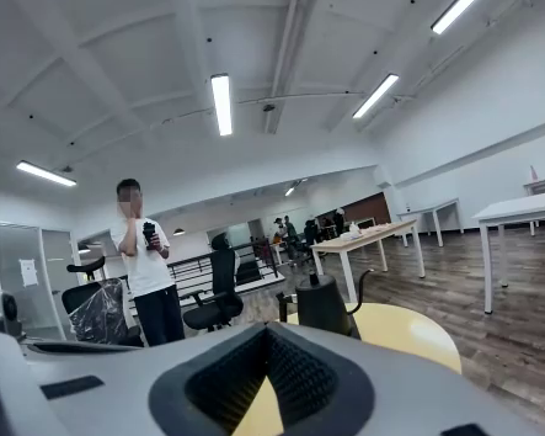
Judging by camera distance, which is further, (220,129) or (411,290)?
(220,129)

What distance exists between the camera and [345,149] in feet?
15.115

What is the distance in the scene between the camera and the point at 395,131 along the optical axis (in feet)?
13.015

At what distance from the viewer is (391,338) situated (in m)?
0.365

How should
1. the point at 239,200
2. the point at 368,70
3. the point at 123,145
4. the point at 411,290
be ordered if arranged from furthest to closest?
1. the point at 239,200
2. the point at 123,145
3. the point at 368,70
4. the point at 411,290

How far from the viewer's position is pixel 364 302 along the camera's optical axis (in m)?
1.940

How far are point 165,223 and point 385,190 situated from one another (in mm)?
6448

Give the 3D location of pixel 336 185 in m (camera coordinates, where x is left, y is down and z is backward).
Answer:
(-2.064, -1.065, -5.853)

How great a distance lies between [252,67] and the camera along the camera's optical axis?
2573 millimetres

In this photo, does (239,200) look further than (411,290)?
Yes

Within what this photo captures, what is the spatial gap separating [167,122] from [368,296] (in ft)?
11.836

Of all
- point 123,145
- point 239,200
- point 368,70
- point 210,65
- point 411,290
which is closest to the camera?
point 411,290

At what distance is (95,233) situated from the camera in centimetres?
324.7

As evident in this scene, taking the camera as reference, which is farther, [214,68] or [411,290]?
[214,68]

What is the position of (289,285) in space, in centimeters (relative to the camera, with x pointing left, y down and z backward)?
(-33.8, 128.3, -341.8)

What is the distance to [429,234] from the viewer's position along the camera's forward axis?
12.774ft

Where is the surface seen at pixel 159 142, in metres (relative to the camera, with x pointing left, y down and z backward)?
(2.541, -1.758, -3.689)

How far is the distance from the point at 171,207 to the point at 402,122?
566.0 centimetres

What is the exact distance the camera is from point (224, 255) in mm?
1892

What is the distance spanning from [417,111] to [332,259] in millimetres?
3983

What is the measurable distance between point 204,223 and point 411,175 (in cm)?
567.7

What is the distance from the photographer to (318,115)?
406.7 centimetres

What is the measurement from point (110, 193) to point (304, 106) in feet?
15.728
